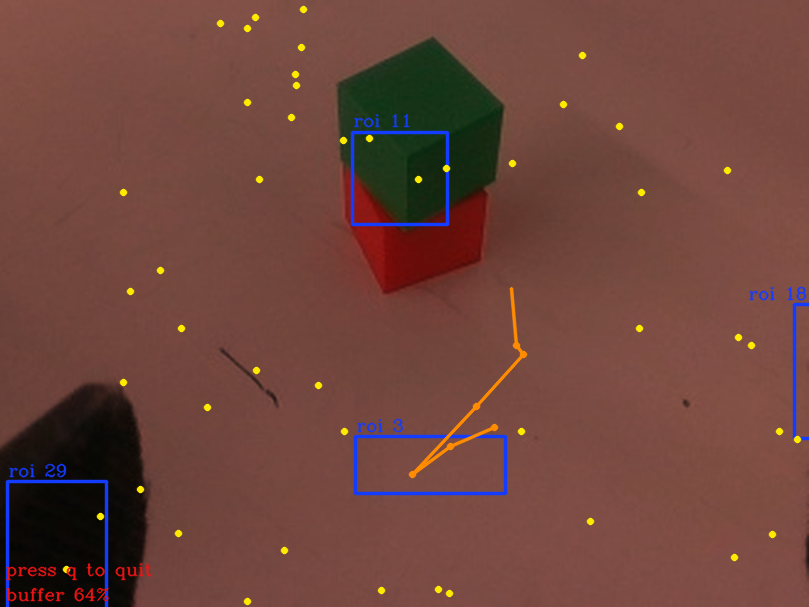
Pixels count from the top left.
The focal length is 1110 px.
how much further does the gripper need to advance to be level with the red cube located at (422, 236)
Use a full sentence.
In the gripper's forward direction, the gap from the tips to the red cube located at (422, 236) measures 35.4 cm.
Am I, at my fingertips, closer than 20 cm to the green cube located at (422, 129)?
nope
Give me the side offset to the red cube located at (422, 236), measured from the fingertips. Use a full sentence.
The left-right offset of the red cube located at (422, 236) with respect to the end effector is 0.9 cm to the left.
